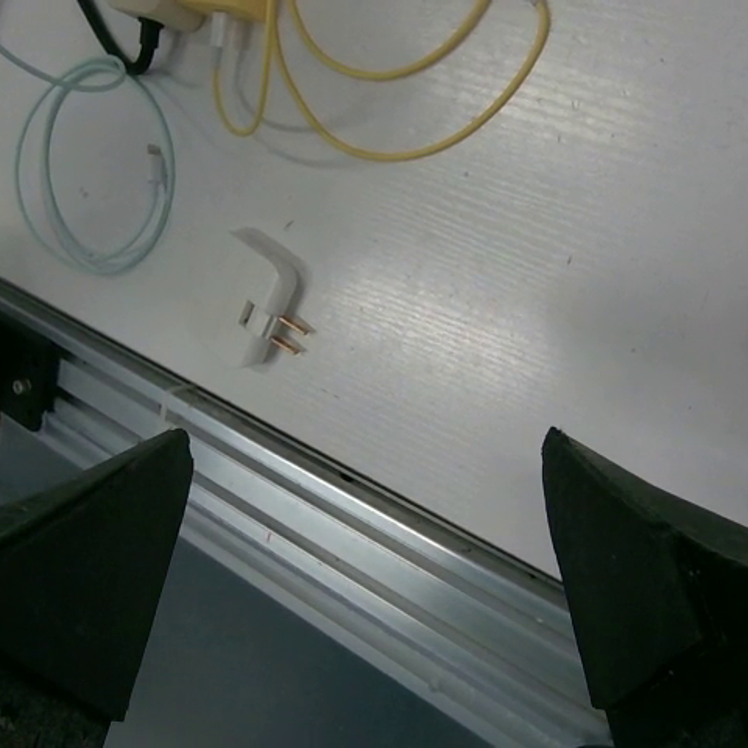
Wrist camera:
> would 40 cm of forward travel leave the gripper short of the white adapter located at [256, 279]
Write 1 for yes and 0 for no.
0
> how far sideways is the white adapter located at [256, 279] from the tool tip
Give it in cm. Reply in plain English.
Laterally, the white adapter located at [256, 279] lies away from the gripper tips by 6.3 cm left.
